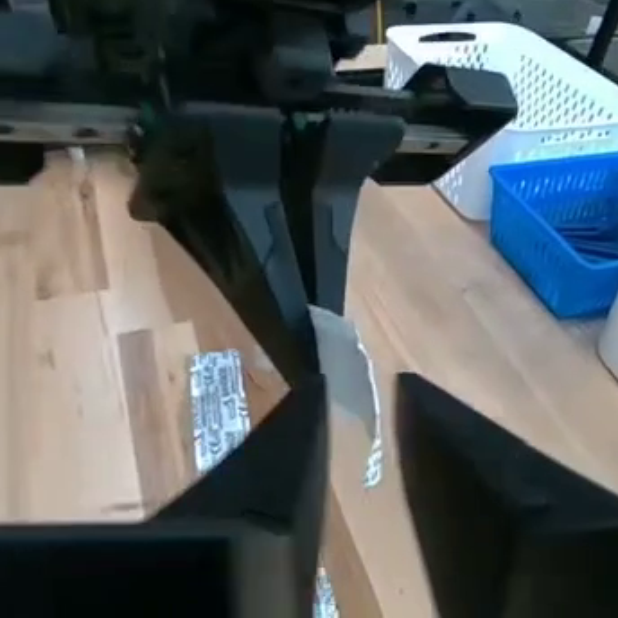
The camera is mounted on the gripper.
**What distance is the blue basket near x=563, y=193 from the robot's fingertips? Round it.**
0.39m.

